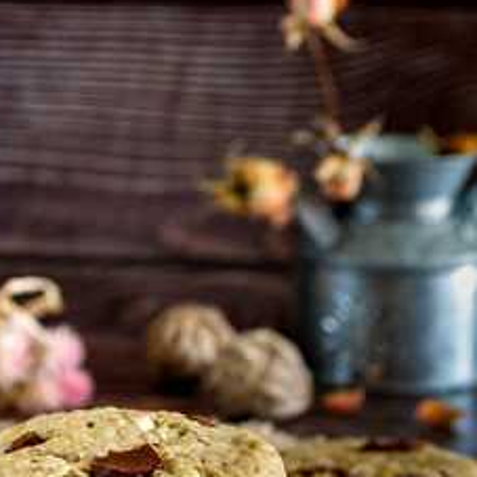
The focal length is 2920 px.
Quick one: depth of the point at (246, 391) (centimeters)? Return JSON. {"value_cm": 92.0}
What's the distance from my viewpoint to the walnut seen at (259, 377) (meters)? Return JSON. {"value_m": 0.918}
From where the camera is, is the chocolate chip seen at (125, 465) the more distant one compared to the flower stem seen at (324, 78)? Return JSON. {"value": false}
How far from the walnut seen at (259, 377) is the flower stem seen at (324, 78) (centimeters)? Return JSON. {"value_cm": 15.9}
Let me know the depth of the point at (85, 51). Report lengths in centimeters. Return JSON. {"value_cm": 107.8}
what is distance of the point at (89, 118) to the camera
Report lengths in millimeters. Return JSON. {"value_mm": 1087}
